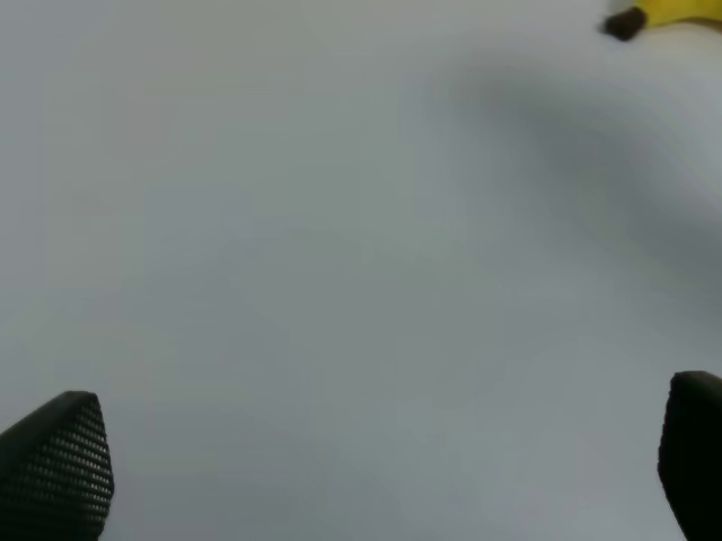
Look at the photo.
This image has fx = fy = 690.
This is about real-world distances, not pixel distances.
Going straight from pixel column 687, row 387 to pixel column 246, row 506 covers 280 millimetres.
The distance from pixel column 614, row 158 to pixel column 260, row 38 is 280 millimetres.
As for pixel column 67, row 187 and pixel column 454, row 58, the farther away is pixel column 454, row 58.
